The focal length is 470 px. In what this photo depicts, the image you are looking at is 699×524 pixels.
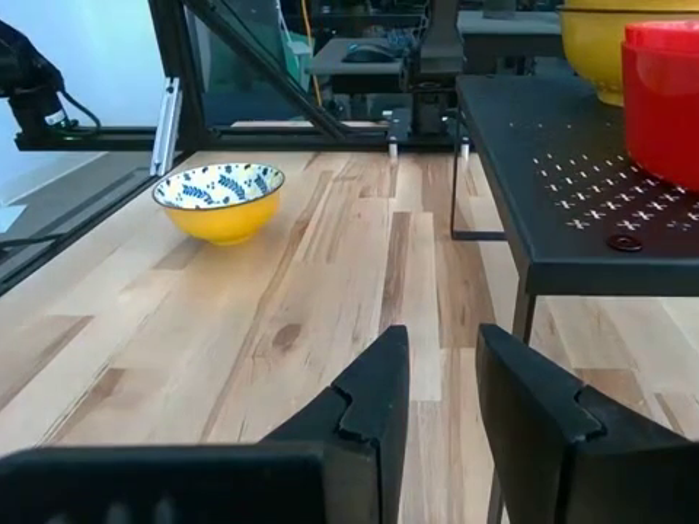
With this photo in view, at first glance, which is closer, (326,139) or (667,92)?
(667,92)

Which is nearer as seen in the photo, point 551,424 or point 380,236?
point 551,424

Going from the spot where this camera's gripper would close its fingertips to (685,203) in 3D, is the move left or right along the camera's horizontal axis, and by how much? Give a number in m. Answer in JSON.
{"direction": "right", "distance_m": 0.093}

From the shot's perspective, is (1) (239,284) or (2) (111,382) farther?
(1) (239,284)

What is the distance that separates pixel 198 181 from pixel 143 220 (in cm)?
8.6

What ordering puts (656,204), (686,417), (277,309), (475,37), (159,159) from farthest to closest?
(475,37)
(159,159)
(277,309)
(686,417)
(656,204)

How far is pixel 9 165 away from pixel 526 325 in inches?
122.58

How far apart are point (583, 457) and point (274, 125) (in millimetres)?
824

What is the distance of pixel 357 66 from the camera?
3.689ft

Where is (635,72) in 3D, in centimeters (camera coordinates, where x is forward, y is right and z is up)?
(16.2, 10.5, 7.0)

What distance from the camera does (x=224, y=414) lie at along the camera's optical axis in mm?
292

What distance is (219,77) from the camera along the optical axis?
0.788m

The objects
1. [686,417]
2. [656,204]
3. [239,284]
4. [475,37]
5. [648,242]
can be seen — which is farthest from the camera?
[475,37]

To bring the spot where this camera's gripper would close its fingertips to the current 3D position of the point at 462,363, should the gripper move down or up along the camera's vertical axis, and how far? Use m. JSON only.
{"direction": "down", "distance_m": 0.050}

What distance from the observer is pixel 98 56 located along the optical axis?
2.521 meters

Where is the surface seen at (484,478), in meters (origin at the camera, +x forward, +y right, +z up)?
(0.240, 0.070, -0.113)

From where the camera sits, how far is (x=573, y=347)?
0.316m

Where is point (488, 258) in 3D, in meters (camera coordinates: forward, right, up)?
(0.434, 0.131, 0.003)

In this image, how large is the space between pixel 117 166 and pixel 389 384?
2.554 ft

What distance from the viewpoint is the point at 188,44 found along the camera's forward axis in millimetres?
709

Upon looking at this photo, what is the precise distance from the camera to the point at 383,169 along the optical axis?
0.656m

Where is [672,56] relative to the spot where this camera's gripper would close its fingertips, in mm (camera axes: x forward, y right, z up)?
(34, 82, 86)

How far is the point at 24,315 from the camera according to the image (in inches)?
15.64

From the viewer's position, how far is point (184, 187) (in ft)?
1.659

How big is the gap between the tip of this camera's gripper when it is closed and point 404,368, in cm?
2.7

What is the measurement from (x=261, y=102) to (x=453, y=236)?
0.521 meters

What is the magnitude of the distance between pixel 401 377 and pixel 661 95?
14.3cm
